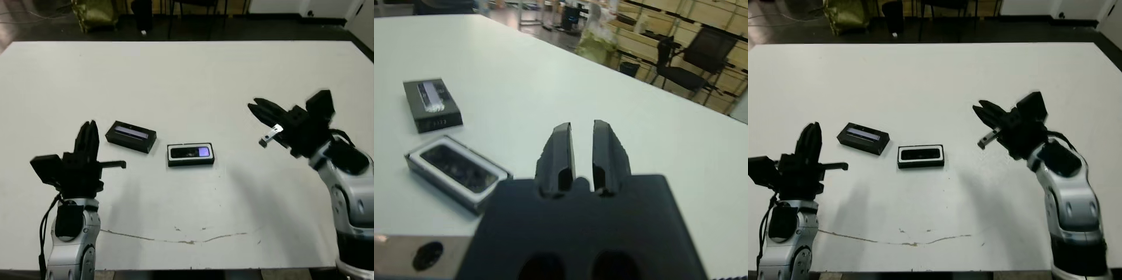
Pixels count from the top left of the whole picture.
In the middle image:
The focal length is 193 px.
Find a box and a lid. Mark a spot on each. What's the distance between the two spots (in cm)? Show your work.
Box: at (416, 159), depth ~ 20.0 cm
Lid: at (431, 104), depth ~ 26.9 cm
Difference in the image plane ~ 7.9 cm
Depth difference = 26.9 - 20.0 = 6.9 cm
Distance = sqrt(difference in the image plane**2 + depth difference**2) = sqrt(7.9**2 + 6.9**2) = 10.5 cm
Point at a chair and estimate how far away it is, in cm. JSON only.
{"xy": [696, 57], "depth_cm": 205.2}
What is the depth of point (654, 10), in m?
2.327
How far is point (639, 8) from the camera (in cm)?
239.7
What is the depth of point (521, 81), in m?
0.441
